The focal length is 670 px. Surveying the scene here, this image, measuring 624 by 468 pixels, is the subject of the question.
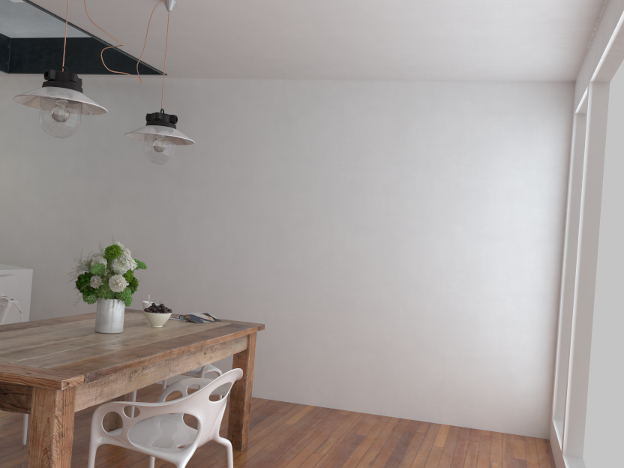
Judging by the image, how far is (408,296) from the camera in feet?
16.1

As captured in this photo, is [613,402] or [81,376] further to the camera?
[613,402]

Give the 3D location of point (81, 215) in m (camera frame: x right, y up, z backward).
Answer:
(-1.96, 0.16, -5.71)

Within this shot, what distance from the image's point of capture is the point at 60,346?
2810 mm

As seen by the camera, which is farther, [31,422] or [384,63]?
[384,63]

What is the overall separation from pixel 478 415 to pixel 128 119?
3646mm

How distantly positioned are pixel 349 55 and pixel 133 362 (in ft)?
8.74

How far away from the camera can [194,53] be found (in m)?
4.70

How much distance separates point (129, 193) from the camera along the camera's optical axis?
5.59 m

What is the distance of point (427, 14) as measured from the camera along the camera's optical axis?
354 cm

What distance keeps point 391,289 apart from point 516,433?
1342 mm

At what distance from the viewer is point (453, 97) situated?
4856mm

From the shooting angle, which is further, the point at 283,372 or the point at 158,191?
the point at 158,191

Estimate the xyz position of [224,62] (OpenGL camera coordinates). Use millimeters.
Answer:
(-637, 1251, -4880)

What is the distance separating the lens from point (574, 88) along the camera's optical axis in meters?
4.62

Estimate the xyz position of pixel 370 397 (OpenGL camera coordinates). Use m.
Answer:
(0.44, -1.22, -4.96)

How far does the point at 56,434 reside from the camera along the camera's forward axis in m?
2.25

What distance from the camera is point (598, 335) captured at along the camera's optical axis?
582 centimetres

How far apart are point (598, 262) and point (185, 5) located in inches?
167

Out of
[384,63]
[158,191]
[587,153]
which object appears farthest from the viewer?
[158,191]

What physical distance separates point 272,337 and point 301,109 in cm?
178

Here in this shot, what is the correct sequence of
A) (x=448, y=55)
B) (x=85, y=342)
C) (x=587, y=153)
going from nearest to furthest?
(x=85, y=342)
(x=587, y=153)
(x=448, y=55)

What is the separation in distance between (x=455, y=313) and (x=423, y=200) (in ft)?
2.81
